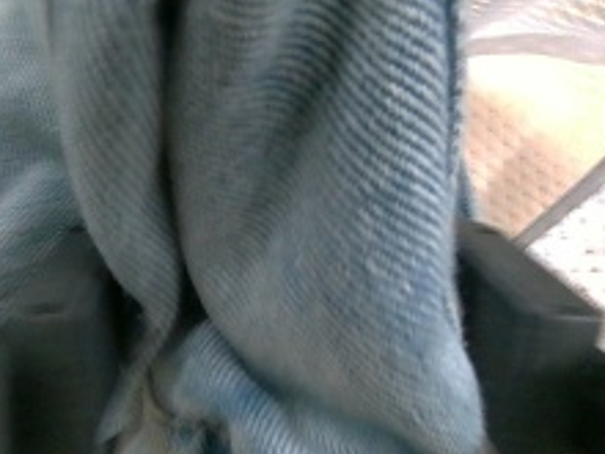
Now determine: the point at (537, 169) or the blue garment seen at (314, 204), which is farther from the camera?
The point at (537, 169)

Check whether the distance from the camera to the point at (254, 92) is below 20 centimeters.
Yes

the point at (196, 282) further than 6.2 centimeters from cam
Yes

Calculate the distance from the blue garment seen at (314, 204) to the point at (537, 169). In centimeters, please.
19.2 centimeters

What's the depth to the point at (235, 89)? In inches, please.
2.6 inches

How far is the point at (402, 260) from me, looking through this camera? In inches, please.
2.6 inches

